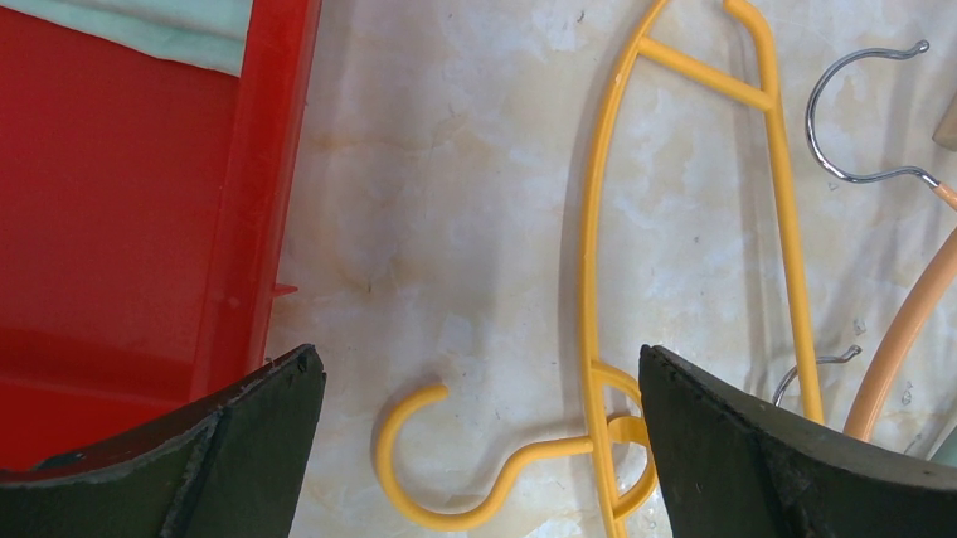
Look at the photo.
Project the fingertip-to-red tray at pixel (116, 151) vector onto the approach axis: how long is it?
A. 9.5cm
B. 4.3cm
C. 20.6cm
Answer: A
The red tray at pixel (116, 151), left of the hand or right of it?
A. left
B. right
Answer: A
